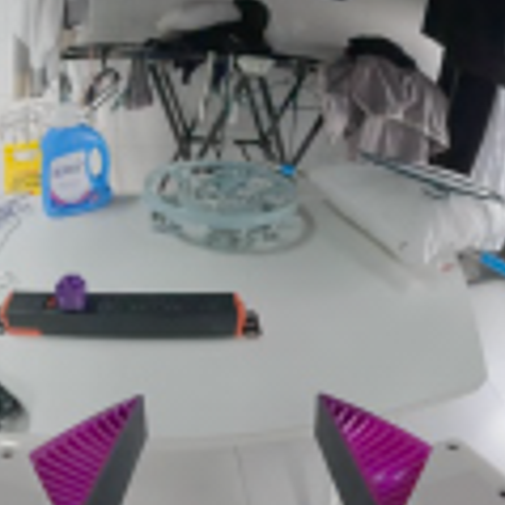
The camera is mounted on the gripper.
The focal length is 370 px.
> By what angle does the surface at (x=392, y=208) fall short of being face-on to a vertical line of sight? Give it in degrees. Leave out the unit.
41
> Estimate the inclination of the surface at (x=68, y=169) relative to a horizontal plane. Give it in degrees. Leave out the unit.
90
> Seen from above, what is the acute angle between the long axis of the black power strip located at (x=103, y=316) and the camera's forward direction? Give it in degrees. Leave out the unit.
72
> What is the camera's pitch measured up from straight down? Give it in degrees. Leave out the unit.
59
